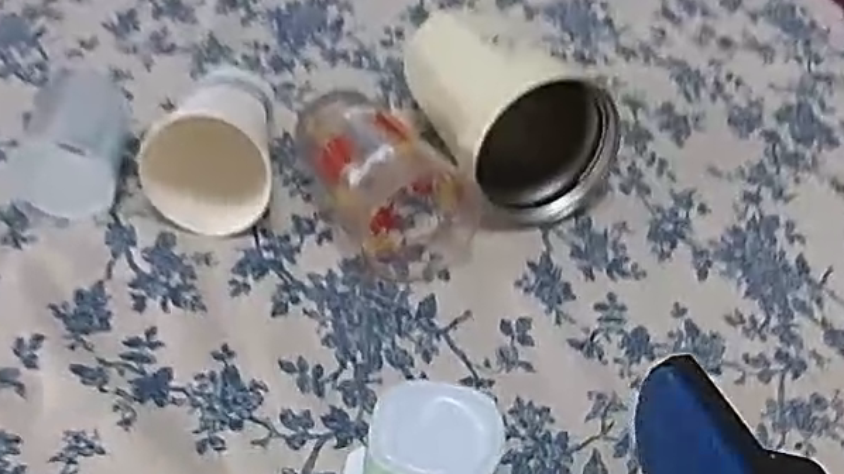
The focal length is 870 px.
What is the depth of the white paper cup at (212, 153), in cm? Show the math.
Actual size ≈ 6.9 cm
Opposite edges: (139, 153), (268, 153)
Apparent size = 268 − 139 = 129 px
Depth = focal length × actual size / apparent size = 870 × 6.9 / 129 = 46.5 cm
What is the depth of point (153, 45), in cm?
65.1
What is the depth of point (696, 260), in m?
0.456
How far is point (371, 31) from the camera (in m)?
0.678
